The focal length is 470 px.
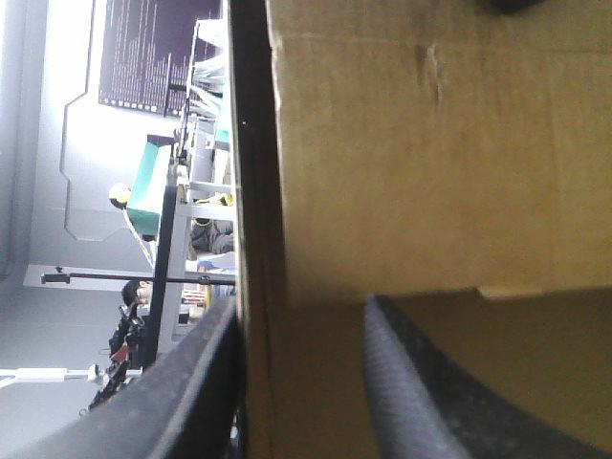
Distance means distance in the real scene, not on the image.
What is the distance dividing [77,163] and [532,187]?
2.722 metres

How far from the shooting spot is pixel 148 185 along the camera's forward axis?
1.307 m

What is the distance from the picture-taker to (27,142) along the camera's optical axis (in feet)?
8.113

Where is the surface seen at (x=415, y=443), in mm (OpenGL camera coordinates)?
(18, -37, -74)

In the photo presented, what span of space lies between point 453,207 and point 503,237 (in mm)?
19

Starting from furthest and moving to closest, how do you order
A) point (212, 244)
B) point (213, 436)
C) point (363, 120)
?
point (212, 244)
point (363, 120)
point (213, 436)

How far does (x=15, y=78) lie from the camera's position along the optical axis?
2.381 meters

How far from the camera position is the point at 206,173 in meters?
2.454

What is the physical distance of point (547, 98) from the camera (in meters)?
0.143

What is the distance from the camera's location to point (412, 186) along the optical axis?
133 millimetres

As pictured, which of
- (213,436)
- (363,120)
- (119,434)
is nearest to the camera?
(119,434)

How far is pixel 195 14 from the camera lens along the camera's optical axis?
2.556 metres

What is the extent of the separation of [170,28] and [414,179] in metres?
2.686

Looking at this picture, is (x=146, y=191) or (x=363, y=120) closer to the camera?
(x=363, y=120)

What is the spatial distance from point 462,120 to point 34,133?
2.773 m

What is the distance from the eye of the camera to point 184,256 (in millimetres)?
1211

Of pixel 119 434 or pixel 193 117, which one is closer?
pixel 119 434

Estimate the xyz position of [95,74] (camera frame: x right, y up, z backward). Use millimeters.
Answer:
(-1085, 690, -2498)

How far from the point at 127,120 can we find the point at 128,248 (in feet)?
2.284

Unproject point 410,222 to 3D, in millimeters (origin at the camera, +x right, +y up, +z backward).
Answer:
(30, -5, -134)

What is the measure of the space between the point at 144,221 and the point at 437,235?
124.3cm

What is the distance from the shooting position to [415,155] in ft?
0.437

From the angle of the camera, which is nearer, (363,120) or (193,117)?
(363,120)
